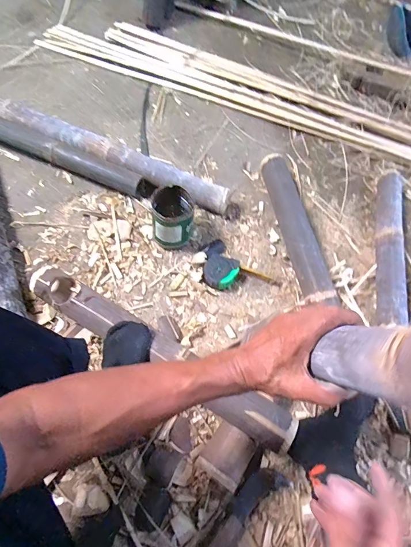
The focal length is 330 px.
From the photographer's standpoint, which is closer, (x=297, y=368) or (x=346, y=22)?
(x=297, y=368)

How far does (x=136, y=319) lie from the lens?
0.70m

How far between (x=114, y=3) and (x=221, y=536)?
176.6 centimetres

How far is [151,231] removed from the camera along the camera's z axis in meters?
0.84

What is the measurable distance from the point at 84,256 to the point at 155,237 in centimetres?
18.1

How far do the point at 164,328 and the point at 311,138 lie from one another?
2.439ft

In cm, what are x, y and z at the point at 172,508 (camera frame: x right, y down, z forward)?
(-5.8, 41.8, 58.9)

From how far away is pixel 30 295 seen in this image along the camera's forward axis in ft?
2.48

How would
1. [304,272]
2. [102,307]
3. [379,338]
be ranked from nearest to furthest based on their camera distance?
[379,338] < [102,307] < [304,272]

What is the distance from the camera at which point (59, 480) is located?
60.2cm

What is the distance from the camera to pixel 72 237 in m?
0.83

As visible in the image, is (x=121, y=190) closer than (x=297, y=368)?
No

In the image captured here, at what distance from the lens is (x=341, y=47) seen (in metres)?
1.21

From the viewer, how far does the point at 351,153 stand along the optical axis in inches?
39.13

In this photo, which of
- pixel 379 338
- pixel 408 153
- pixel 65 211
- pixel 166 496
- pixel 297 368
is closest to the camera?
pixel 379 338

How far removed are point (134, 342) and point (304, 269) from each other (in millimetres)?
418

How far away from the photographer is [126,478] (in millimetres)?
603

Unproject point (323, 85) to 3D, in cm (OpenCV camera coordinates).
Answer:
(39.8, -63.5, 112.0)

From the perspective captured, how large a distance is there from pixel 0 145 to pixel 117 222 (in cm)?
46.1

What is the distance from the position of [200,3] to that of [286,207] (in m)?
0.95

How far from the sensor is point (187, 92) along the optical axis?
108.3 cm

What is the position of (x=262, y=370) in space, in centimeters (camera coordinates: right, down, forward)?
(6.3, 10.8, 36.6)

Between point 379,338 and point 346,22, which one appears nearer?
point 379,338
